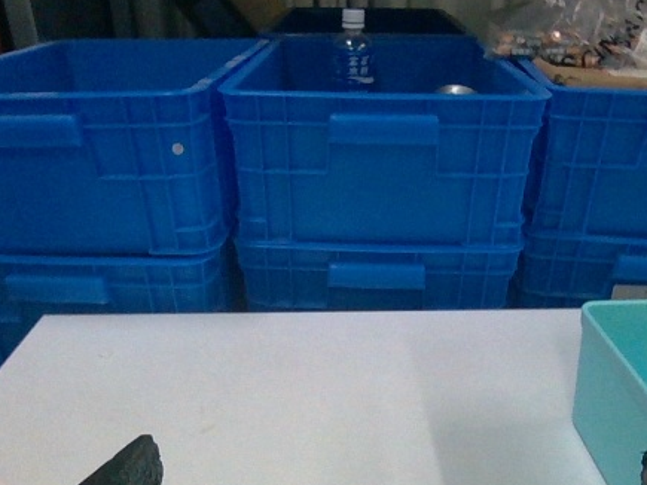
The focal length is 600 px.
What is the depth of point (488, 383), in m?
0.511
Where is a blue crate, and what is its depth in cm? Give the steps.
Location: (409, 165)
Edge pixels: (235, 140), (533, 140)
Size in the image = 533 - 235 = 298 px
True size ≈ 28.5 cm
Depth = focal length · true size / size in the image = 600 · 28.5 / 298 = 57.4 cm
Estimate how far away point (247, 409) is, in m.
0.483
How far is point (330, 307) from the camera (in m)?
0.665
